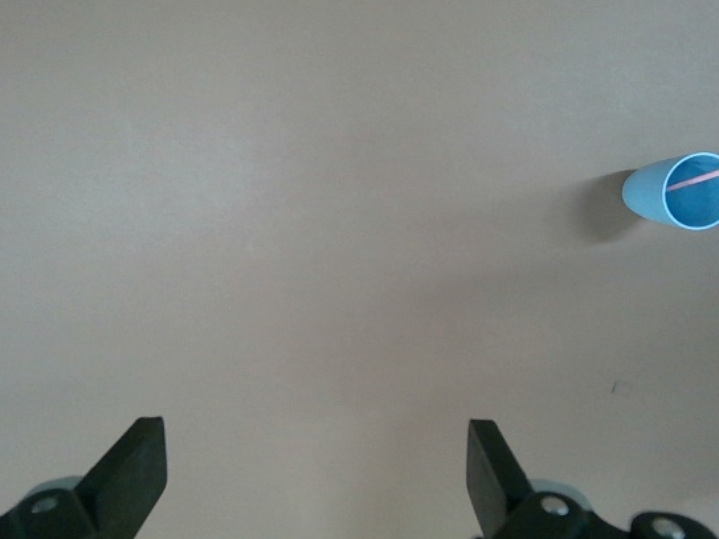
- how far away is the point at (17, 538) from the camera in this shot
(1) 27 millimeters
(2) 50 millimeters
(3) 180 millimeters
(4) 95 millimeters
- 4
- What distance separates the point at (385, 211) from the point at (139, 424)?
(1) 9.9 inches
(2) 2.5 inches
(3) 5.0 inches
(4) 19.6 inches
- 4
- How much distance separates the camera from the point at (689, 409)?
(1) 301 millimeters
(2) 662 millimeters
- 2
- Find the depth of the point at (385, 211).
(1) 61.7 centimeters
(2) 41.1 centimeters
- 1
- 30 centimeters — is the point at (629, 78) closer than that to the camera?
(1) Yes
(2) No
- 2
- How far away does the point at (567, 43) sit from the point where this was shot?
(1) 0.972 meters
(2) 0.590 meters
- 2
